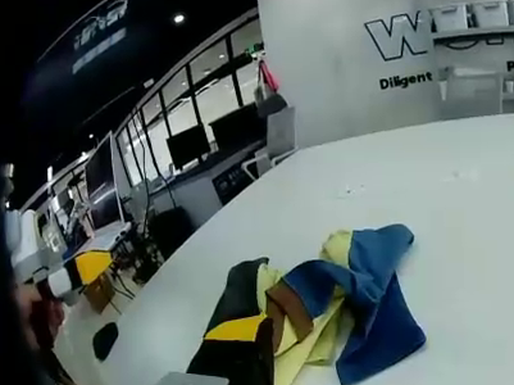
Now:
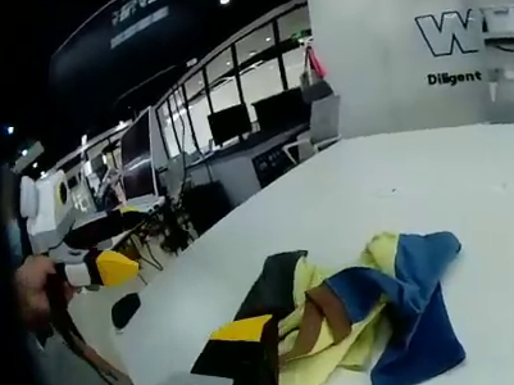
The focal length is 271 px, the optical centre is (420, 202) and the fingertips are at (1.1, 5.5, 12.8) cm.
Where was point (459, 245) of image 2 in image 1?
[412, 236]
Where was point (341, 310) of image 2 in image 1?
[300, 306]
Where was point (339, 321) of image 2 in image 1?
[300, 318]
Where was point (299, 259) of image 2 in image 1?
[260, 266]
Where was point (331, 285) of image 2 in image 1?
[288, 282]
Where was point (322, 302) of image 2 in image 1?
[282, 300]
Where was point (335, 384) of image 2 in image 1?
[303, 380]
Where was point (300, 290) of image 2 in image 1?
[262, 294]
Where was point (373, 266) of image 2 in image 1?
[327, 259]
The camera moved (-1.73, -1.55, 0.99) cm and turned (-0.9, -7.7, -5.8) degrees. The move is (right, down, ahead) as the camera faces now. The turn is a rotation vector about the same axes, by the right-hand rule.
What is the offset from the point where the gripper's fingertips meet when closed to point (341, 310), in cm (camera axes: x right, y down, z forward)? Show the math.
Match in image 1: (300, 306)
Lens distortion: significant, but it mostly cancels in the depth
Corrected for the turn = (300, 306) rotated by (0.9, 7.7, 5.8) degrees = (333, 286)
Parallax in y = 286 - 310 = -24 px
Pixels from centre = 286 - 202 = 84 px
Depth = (focal length · move down - pixels from centre · move ahead) / parallax = (271 · (-1.55) - 84 · 0.99) / (-24) = (-420.05 - 83.16) / (-24) = -503.21 / (-24) = 21.0 cm
Right of the camera ≈ -6.7 cm
Down from the camera ≈ 9.2 cm
Offset = (right, down, depth) - fingertips = (-6.7, 9.2, 21.0) - (1.1, 5.5, 12.8) = (-7.8, 3.7, 8.2) cm
Between the fingers? no
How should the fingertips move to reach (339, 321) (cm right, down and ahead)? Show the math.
Match in image 1: (300, 318)
Lens distortion: significant, but it mostly cancels in the depth
Corrected for the turn = (300, 318) rotated by (0.9, 7.7, 5.8) degrees = (332, 297)
Parallax in y = 297 - 321 = -24 px
Pixels from centre = 297 - 202 = 95 px
Depth = (focal length · move down - pixels from centre · move ahead) / parallax = (271 · (-1.55) - 95 · 0.99) / (-24) = (-420.05 - 94.05) / (-24) = -514.1 / (-24) = 21.4 cm
Right of the camera ≈ -7.2 cm
Down from the camera ≈ 10.5 cm
Offset = (right, down, depth) - fingertips = (-7.2, 10.5, 21.4) - (1.1, 5.5, 12.8) = (-8.3, 5.0, 8.6) cm
Between the fingers? no
